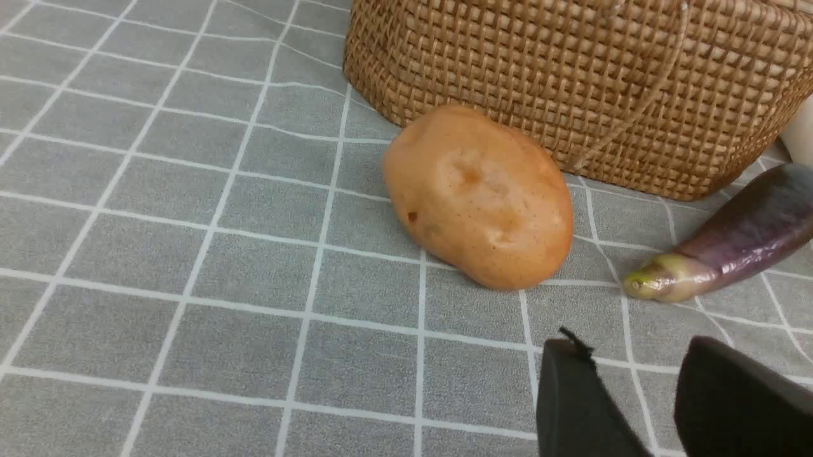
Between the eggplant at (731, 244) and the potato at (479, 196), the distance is 14.7 centimeters.
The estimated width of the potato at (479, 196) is 9.3 centimeters.
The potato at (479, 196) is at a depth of 23.6 centimeters.
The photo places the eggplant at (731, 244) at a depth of 29.3 centimeters.
